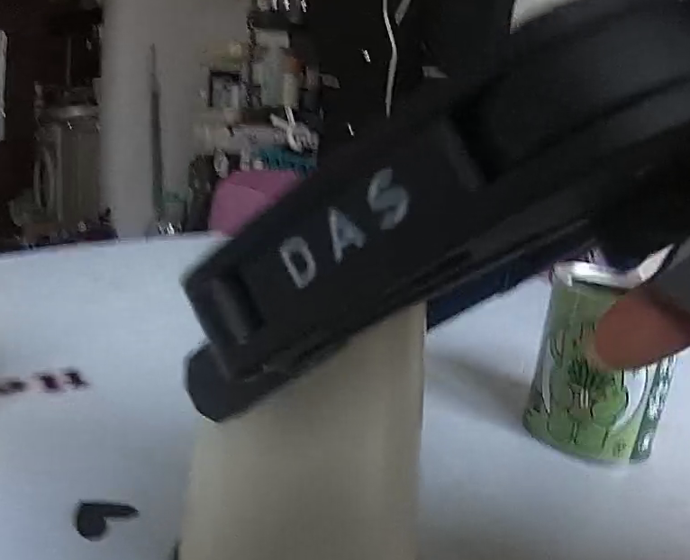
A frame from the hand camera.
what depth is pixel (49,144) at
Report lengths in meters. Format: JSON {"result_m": 3.693}
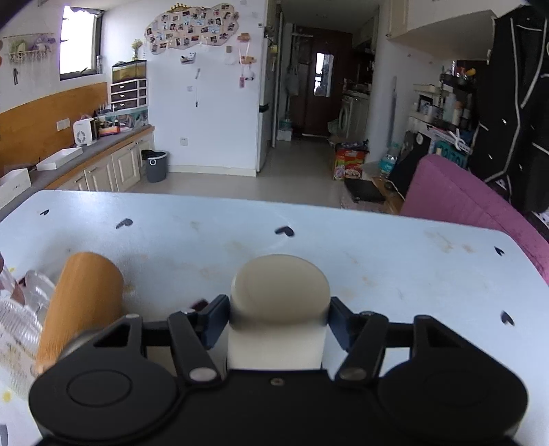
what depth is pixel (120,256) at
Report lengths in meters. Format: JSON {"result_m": 0.294}
